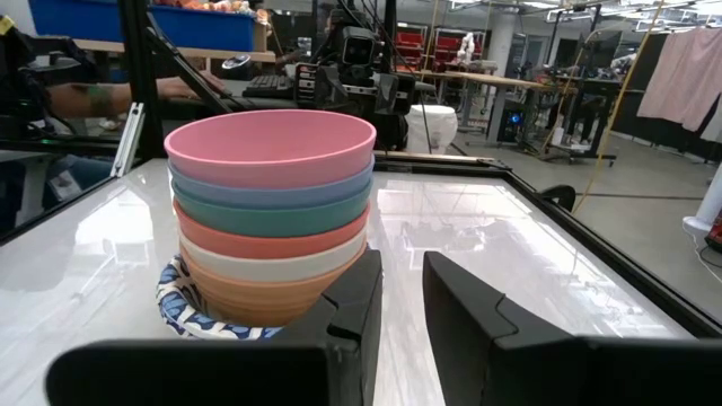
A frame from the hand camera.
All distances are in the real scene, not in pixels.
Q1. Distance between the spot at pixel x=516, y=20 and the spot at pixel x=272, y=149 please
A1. Somewhere around 569.2 cm.

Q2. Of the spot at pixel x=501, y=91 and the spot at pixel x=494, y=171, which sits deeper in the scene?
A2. Probably the spot at pixel x=501, y=91.

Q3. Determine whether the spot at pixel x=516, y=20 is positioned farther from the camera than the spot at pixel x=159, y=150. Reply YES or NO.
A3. YES

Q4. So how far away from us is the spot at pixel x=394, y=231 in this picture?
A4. About 55.9 cm.

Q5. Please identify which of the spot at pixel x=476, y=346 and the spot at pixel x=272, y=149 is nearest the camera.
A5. The spot at pixel x=476, y=346 is closest.

